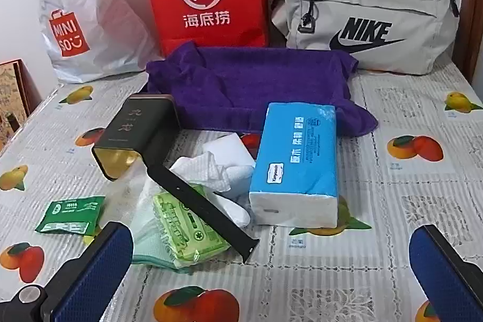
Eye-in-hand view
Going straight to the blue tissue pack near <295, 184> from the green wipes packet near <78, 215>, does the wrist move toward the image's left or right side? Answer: right
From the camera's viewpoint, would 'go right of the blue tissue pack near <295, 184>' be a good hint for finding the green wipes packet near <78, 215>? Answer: no
